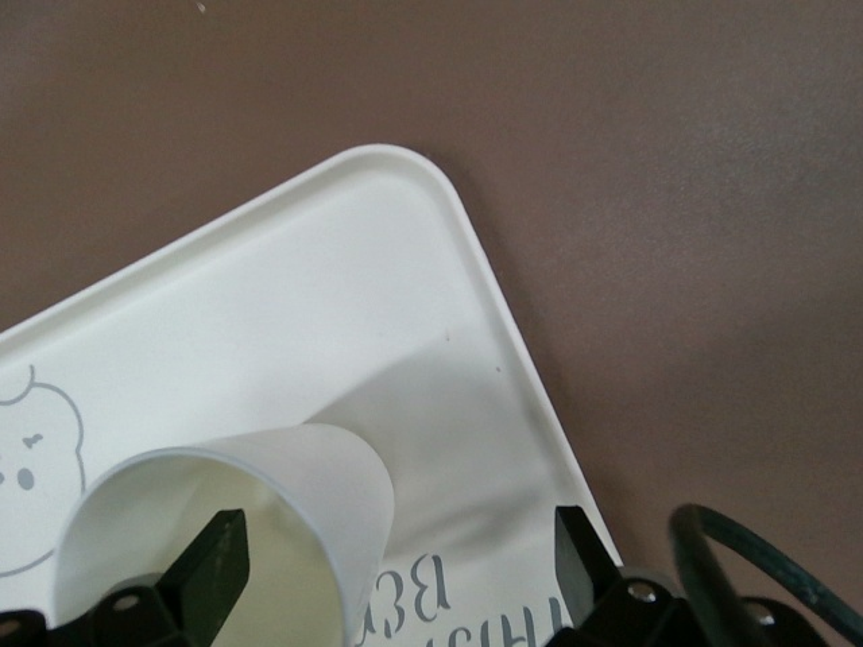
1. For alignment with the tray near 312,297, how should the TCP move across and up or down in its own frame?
Left 3.6 centimeters and up 6.6 centimeters.
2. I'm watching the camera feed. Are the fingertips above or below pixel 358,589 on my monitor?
Above.
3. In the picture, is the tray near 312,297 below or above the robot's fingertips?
Above.
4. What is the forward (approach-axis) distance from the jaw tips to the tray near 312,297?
4.7 centimeters.
